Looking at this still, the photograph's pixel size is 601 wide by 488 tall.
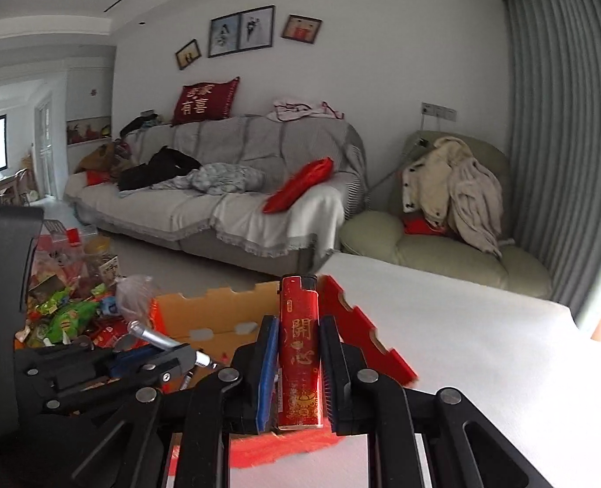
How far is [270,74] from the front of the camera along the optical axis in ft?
6.234

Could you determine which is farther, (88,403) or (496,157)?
(496,157)

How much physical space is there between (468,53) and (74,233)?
252.3 cm

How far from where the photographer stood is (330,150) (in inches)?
65.86

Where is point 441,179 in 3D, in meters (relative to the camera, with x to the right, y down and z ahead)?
(0.724, -0.336, 1.238)

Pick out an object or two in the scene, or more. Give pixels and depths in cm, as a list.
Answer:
- upright red lighter (299, 349): 11.1 cm

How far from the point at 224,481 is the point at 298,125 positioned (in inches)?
75.15

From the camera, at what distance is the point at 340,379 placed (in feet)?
0.257

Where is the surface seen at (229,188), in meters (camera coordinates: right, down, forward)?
(-0.429, -0.340, 1.583)

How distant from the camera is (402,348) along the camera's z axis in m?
0.412

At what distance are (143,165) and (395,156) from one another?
77.60 inches

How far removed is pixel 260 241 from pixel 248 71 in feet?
5.368

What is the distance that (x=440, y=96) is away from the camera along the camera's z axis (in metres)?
1.557

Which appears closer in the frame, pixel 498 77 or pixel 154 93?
pixel 498 77

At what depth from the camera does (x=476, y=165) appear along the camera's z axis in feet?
3.873

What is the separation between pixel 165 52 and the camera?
6.975 ft

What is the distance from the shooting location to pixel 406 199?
1.341 m

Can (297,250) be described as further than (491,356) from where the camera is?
Yes
